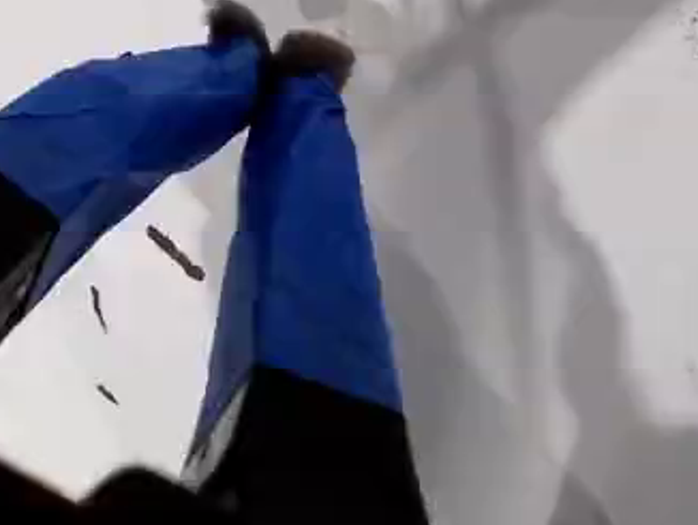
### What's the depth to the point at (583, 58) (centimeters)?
The camera is 16.0 cm from the point at (583, 58).

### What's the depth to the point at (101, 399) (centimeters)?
The camera is 24.3 cm from the point at (101, 399).

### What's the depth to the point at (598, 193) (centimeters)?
The camera is 16.5 cm from the point at (598, 193).

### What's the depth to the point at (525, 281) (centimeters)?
The camera is 17.6 cm from the point at (525, 281).

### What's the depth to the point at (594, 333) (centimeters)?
The camera is 17.2 cm from the point at (594, 333).

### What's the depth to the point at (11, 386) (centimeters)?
The camera is 26.3 cm from the point at (11, 386).

